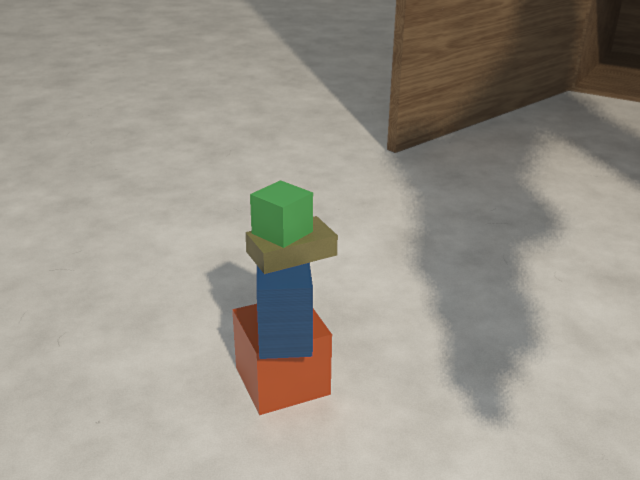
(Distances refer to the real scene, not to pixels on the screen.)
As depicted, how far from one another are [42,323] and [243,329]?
0.596 feet

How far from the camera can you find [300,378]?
0.427 meters

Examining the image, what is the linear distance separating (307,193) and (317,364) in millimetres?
111

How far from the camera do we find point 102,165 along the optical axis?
2.519 ft

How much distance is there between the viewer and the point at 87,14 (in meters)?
1.487

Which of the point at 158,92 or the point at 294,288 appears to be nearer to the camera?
the point at 294,288

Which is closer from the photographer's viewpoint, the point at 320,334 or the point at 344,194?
the point at 320,334

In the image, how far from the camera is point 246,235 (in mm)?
402

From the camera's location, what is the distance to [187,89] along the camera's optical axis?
1019 millimetres

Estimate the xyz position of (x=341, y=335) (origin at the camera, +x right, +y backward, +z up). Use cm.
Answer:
(1.6, -50.0, -7.0)

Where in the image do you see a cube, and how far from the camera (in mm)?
(281,213), 377 mm

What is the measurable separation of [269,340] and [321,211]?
0.296 metres

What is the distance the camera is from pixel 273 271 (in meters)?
0.391

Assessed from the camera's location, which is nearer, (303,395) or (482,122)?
(303,395)

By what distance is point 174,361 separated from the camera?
0.472 metres

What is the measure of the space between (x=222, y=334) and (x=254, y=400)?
0.080m

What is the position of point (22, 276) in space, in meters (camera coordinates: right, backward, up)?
(-0.248, -0.565, -0.030)

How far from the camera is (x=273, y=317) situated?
38.5cm
